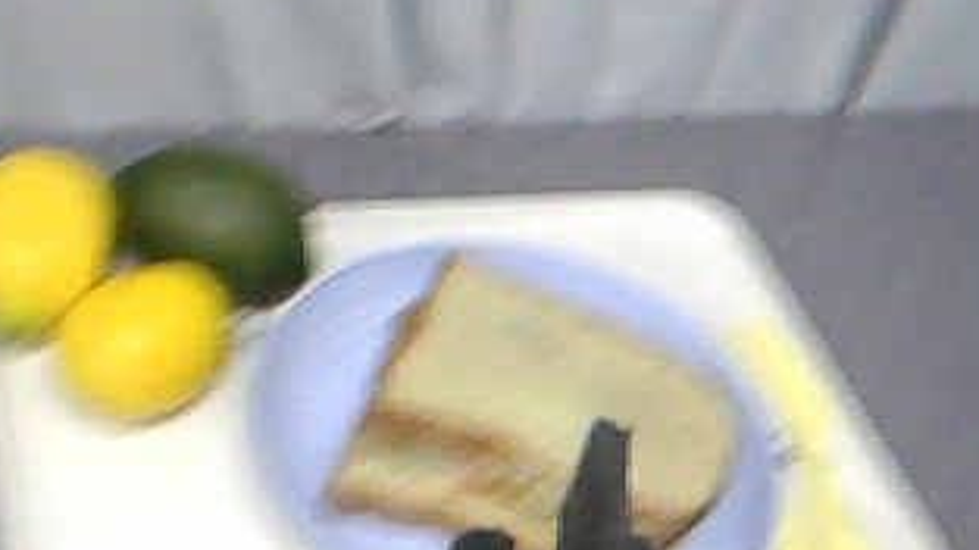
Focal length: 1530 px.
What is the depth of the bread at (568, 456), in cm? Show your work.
Real span ~ 14.1 cm
Opposite edges: (379, 372), (702, 515)
Span in the image = sqrt((702 - 379)**2 + (515 - 372)**2) = 353 px
Depth = focal length * real span / span in the image = 1530 * 14.1 / 353 = 61.1 cm
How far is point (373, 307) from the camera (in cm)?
71.6
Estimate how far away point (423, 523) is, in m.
0.62
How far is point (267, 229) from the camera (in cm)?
65.9
